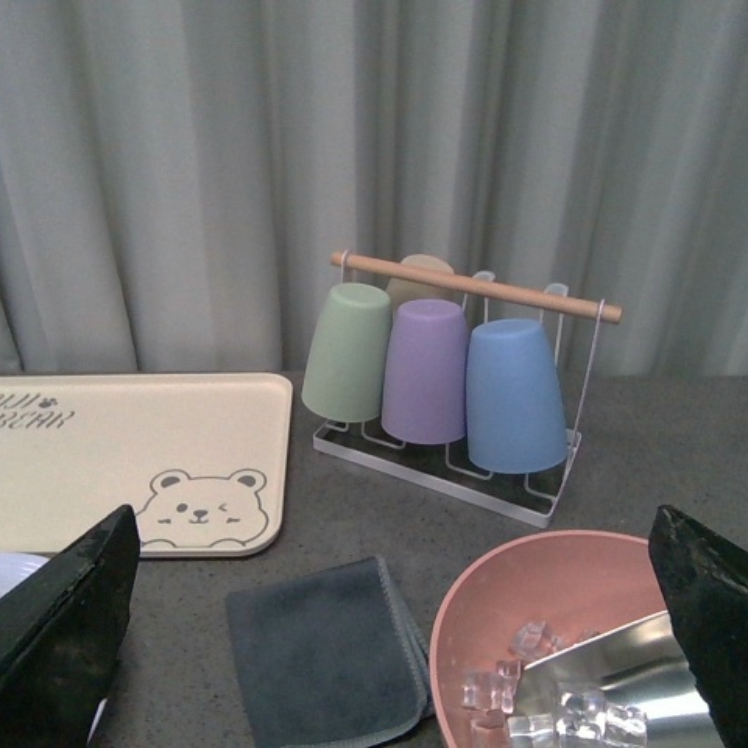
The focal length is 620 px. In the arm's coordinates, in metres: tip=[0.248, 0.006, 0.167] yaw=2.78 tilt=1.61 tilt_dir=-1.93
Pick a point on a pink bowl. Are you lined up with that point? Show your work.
Pink bowl: pixel (493, 599)
Going straight down, the gripper lands: below the picture
Error right in the picture ≈ 0.084 m
Error up in the picture ≈ 0.191 m
Picture right, in the arm's axes = (cos(yaw), sin(yaw)) = (cos(2.78), sin(2.78)) = (-0.935, 0.354)
Picture up, in the arm's axes = (-sin(yaw), cos(yaw)) = (-0.354, -0.935)
Move = error right × picture right + error up × picture up = 0.084 × (-0.935, 0.354) + 0.191 × (-0.354, -0.935) = (-0.146, -0.149) m
Target = tip + move = (0.248, 0.006) + (-0.146, -0.149) = (0.102, -0.143) m
Length of the move = √((-0.146)² + (-0.149)²) = 0.209 m
Lined up (within 0.02 m)? 0.209 ≥ 0.02, so no
